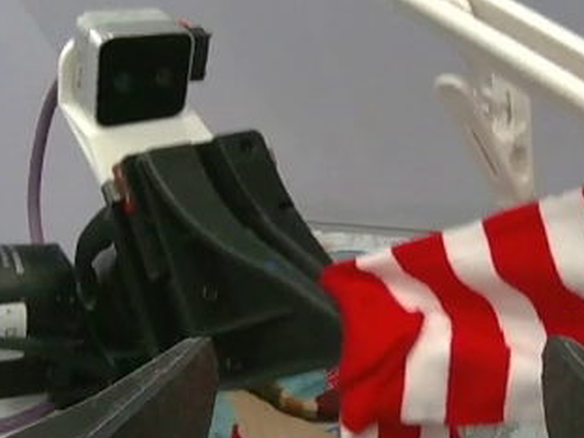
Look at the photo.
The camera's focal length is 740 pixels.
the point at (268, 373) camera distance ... 10.8 inches
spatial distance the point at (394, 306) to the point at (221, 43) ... 25.1 inches
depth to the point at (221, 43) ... 32.2 inches
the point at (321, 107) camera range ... 32.0 inches
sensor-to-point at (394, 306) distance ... 8.9 inches
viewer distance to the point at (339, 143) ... 32.9 inches
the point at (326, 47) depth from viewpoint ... 29.5 inches
